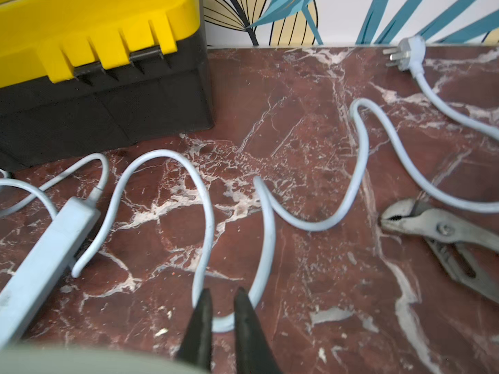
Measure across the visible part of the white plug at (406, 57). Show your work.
True span ≈ 4.1 cm
Endpoints: (402, 40), (410, 73)
Span in the image = √((410 - 402)² + (73 - 40)²) = 34 px
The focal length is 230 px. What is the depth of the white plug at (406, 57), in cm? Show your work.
Depth = focal length · true span / span in the image = 230 · 4.1 / 34 = 27.7 cm
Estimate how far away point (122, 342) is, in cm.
21.1
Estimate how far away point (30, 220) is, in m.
0.30
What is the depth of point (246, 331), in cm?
7.0
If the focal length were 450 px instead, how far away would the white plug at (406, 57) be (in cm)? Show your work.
Depth = focal length · true span / span in the image = 450 · 4.1 / 34 = 54.3 cm
